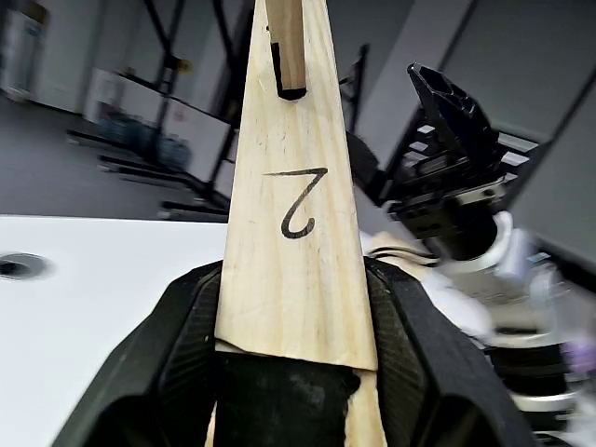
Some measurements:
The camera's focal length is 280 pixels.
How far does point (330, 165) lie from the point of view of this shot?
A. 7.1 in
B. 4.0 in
B

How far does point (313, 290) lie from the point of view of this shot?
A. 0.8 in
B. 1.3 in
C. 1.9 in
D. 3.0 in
D

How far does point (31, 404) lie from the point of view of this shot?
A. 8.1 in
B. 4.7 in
A

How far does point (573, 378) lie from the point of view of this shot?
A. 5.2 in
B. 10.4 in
B

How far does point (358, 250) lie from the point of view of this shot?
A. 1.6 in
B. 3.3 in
B

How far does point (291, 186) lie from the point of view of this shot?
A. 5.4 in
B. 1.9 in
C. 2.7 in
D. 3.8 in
D

